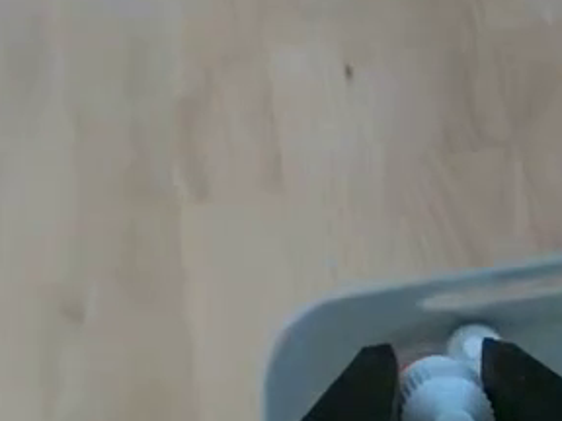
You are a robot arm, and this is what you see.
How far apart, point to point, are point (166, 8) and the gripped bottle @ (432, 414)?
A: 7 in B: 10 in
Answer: B
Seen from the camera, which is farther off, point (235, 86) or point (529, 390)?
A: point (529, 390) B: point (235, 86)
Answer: B
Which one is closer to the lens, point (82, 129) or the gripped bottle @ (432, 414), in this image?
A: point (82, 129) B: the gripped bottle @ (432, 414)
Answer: B
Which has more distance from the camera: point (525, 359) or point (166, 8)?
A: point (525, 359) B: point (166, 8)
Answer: B
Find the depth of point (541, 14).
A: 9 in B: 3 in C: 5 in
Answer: A
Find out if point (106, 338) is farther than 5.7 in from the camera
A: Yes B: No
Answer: A
